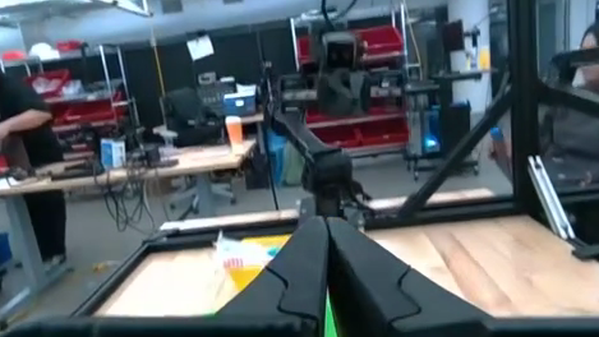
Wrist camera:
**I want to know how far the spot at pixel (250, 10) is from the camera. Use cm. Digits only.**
492.7

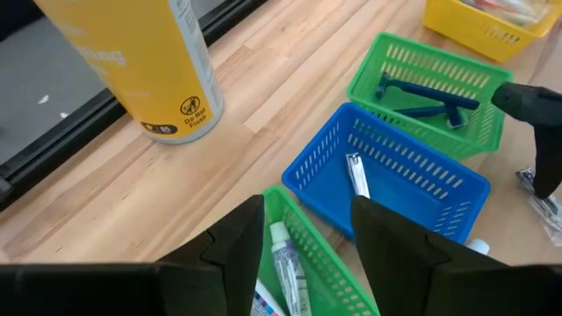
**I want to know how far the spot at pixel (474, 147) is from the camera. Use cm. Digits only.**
26.6

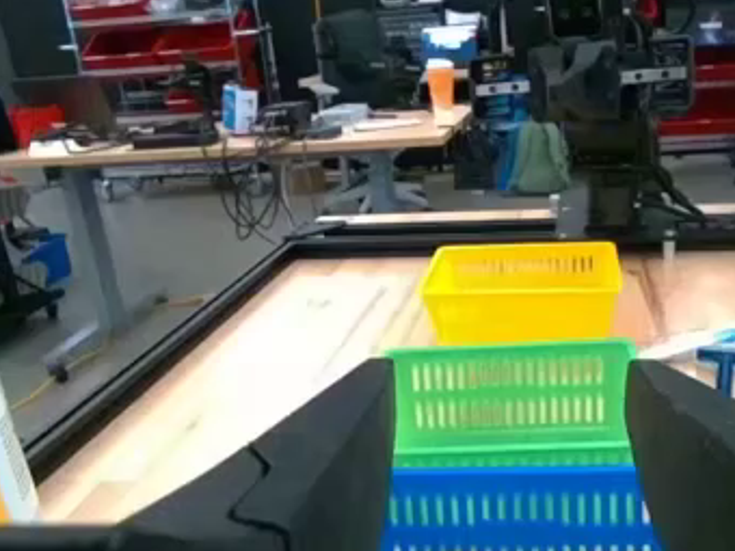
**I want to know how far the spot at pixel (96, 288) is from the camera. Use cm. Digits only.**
293.0

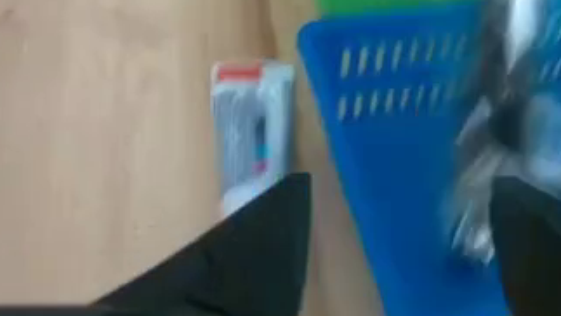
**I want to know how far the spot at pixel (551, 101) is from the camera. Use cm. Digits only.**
24.8

